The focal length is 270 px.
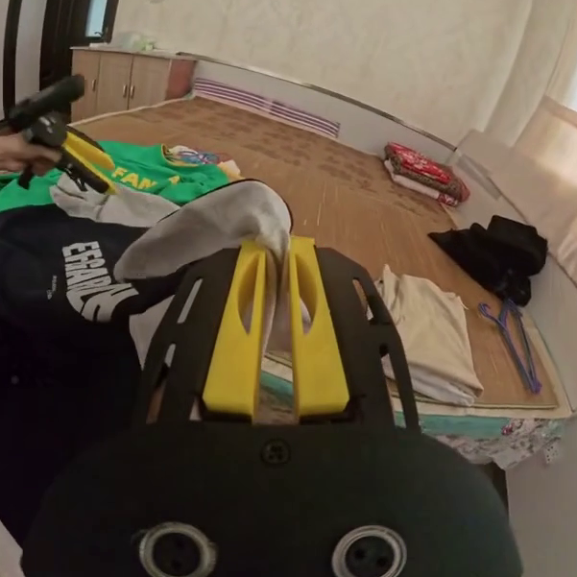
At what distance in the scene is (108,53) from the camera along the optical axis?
1.311 meters

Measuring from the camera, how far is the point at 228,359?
0.072 m

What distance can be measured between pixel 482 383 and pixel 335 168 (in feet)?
4.243

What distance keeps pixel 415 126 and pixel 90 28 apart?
3.434 meters

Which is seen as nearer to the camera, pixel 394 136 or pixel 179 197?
pixel 179 197

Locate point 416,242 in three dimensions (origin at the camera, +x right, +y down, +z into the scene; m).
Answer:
(0.537, -0.177, 1.054)

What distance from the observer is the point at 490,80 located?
1401mm

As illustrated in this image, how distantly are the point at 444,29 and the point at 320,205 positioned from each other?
6.370 feet

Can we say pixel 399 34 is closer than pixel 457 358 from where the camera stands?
No

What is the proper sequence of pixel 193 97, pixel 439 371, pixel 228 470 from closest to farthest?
pixel 228 470 < pixel 439 371 < pixel 193 97

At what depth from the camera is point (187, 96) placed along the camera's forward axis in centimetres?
176.9

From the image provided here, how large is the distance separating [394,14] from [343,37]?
17.99 inches

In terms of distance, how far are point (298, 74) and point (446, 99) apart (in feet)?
4.074

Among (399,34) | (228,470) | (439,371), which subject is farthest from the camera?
(399,34)

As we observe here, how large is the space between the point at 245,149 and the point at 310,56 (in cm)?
119.1

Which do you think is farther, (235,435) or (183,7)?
(183,7)

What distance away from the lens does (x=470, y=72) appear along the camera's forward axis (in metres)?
1.408

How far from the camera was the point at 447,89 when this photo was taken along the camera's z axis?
1.552 metres

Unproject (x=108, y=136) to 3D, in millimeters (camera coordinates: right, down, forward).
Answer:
(-787, -634, 888)

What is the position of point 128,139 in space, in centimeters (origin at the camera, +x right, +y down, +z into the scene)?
(-70.1, -62.4, 92.4)

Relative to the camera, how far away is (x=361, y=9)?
1247 millimetres

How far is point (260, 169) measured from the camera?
1094 mm

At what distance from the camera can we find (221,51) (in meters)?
1.610
